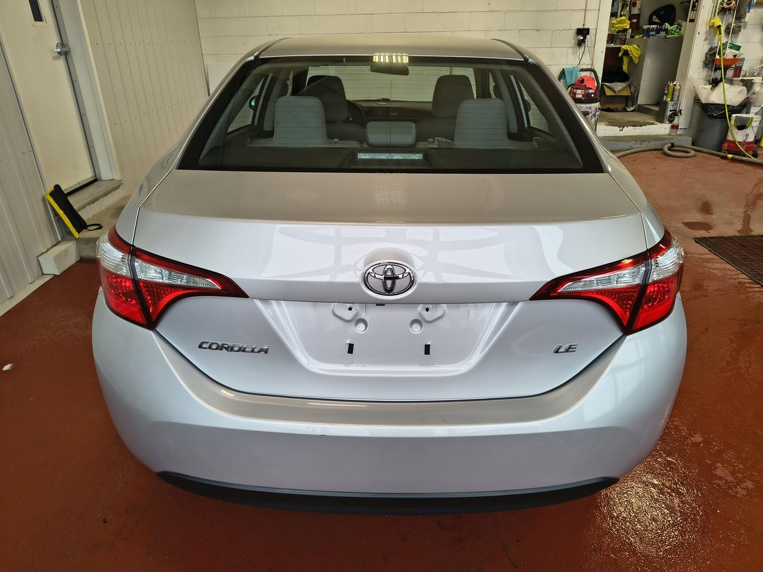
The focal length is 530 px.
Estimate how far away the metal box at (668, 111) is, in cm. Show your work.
Edge pixels: (663, 99), (663, 123)
Actual span ≈ 31.2 cm
Span in the image = 123 - 99 = 24 px
Distance from the camera = focal length · actual span / span in the image = 530 · 31.2 / 24 = 689.0 cm
